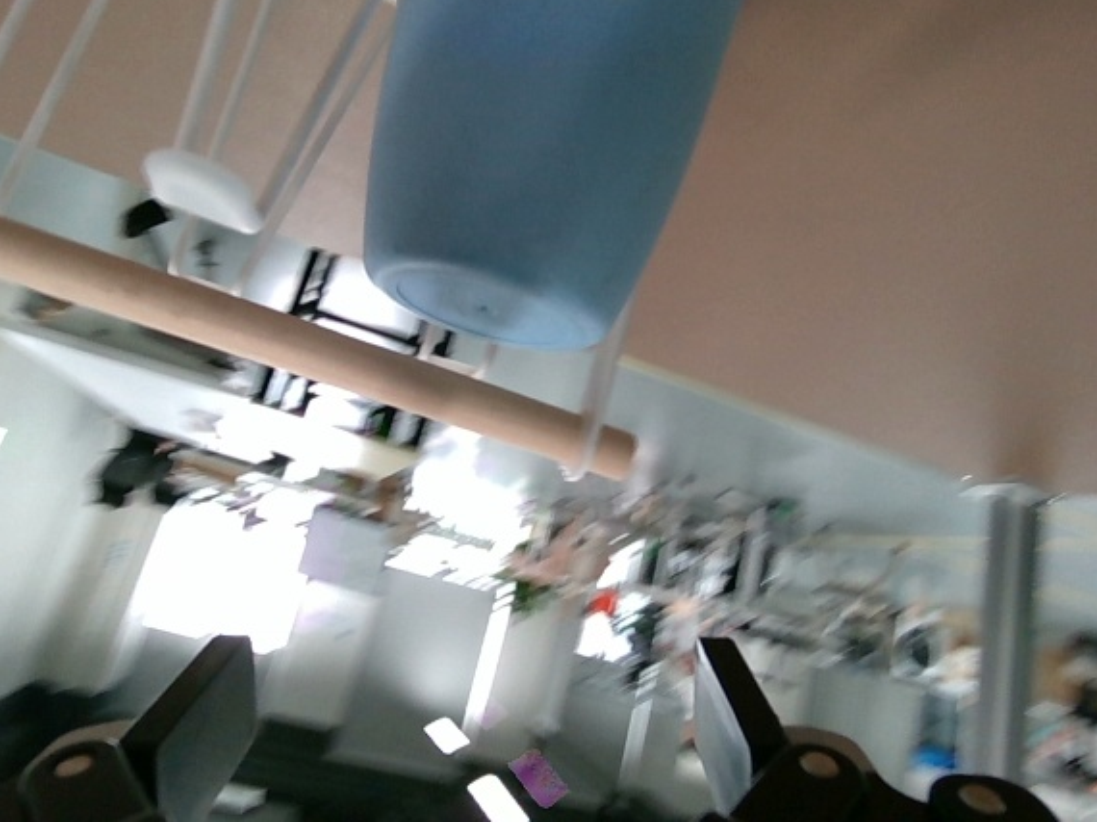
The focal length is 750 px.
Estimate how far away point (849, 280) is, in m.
0.423
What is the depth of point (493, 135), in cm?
13.3
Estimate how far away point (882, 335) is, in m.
0.480
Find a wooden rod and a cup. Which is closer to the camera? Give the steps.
Wooden rod: at (251, 332), depth ≈ 17.2 cm
Cup: at (561, 112), depth ≈ 13.3 cm
Comparison: 13.3 < 17.2
Answer: cup
